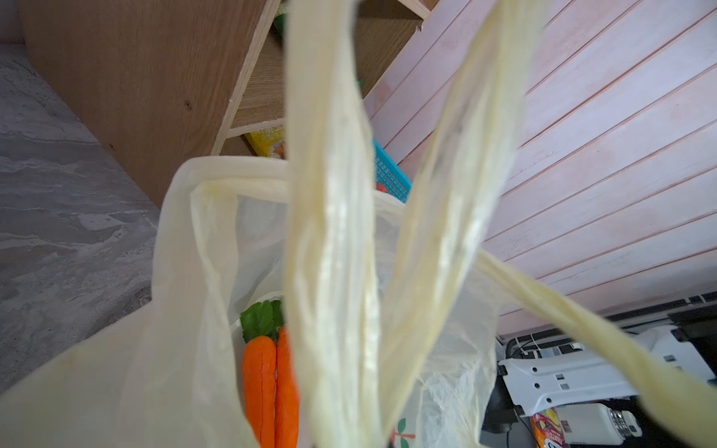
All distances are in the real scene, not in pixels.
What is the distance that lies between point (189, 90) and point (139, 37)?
2.30 inches

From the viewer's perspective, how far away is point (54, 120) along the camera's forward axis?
297mm

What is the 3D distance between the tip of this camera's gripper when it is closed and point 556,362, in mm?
382

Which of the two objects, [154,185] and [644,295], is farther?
[644,295]

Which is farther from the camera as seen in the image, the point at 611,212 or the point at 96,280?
the point at 611,212

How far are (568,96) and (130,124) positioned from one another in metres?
0.665

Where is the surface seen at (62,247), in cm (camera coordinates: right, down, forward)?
(-29.0, 1.5, 25.2)

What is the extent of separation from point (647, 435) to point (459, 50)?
0.921m

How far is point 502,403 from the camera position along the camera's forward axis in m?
0.357

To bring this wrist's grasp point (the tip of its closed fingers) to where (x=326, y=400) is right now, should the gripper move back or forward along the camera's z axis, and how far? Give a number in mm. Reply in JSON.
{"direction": "back", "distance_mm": 42}

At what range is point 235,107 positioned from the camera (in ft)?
0.680

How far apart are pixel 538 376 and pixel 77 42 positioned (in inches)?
25.23

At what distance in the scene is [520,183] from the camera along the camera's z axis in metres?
0.546

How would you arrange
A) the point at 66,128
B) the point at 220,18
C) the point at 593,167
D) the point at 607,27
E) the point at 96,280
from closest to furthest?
the point at 220,18, the point at 96,280, the point at 66,128, the point at 607,27, the point at 593,167

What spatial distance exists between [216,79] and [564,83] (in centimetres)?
56.2

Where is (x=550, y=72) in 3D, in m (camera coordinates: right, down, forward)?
(0.355, -0.265, 0.446)

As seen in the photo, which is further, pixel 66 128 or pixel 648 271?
pixel 648 271

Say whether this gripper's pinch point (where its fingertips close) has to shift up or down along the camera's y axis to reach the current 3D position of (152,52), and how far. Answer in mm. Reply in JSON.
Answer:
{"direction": "up", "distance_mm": 191}

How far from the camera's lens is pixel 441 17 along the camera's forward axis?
47.1 centimetres

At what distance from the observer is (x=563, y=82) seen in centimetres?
44.6

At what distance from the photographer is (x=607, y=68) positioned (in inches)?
16.43

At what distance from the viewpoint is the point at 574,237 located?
1.805 ft

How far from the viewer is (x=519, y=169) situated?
0.534 metres

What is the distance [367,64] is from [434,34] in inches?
6.83

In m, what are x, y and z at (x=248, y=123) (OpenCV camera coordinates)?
(-0.101, -0.099, 0.247)

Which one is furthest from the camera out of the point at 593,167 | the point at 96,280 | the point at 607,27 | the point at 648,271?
the point at 648,271

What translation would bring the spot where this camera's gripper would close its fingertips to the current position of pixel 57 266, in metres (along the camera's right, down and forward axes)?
(-0.285, -0.020, 0.150)
